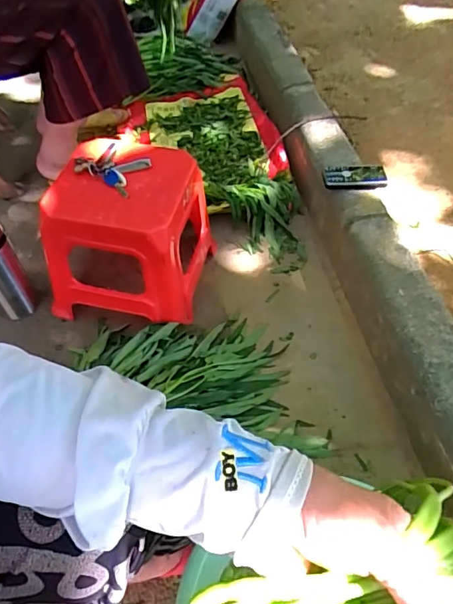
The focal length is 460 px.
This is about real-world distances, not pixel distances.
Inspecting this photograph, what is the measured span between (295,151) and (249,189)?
156 mm

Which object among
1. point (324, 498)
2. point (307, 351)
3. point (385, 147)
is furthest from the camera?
point (385, 147)

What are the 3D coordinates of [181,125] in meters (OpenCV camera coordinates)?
(-0.120, -0.470, 1.255)

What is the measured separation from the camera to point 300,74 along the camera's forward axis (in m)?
1.220

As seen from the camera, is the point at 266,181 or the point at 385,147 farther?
the point at 385,147

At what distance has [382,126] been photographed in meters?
1.168

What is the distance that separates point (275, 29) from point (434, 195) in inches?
27.76

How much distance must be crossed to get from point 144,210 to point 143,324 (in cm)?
21.5

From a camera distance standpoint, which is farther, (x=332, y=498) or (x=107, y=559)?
(x=107, y=559)

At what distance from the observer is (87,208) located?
0.763m

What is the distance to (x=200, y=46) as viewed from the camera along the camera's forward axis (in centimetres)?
150.4

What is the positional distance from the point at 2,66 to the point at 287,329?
2.345 ft

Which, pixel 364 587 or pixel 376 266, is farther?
pixel 376 266

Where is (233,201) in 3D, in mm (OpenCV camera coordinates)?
(15, -218, 1026)

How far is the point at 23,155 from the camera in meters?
1.233

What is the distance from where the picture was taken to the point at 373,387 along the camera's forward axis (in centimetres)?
81.5

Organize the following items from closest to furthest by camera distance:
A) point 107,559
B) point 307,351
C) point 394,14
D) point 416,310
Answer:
1. point 107,559
2. point 416,310
3. point 307,351
4. point 394,14

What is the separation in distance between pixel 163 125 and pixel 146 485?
3.841 feet

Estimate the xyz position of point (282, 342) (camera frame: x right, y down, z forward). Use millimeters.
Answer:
(104, 77, 879)

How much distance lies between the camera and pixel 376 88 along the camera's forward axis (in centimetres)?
130.5

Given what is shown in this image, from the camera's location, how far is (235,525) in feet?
0.759

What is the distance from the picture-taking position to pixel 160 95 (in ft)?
4.459
